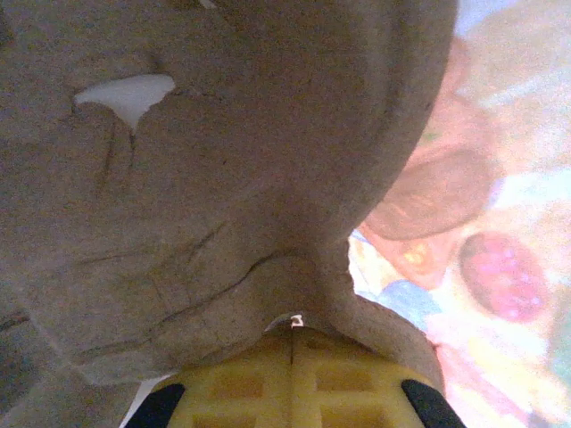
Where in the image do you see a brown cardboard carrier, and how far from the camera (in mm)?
(205, 178), 80 mm

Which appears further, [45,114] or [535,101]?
[535,101]

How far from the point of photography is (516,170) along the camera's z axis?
0.395 ft

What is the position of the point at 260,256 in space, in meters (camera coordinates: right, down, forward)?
(-0.006, 0.010, 0.083)

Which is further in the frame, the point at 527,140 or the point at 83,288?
the point at 527,140

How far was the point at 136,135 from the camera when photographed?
0.274 ft

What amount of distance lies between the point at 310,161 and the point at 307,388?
0.153 feet

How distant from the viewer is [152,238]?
74mm

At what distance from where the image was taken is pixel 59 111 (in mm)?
83

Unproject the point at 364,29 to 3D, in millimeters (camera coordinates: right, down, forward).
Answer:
(16, -38, 72)

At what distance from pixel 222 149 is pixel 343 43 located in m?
0.04

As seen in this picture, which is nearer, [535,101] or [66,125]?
[66,125]

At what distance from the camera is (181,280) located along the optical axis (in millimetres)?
78

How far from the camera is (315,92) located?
79 millimetres

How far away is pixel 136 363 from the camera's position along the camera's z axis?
7.8 cm

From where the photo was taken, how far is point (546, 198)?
126 millimetres

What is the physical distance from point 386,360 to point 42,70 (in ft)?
0.33
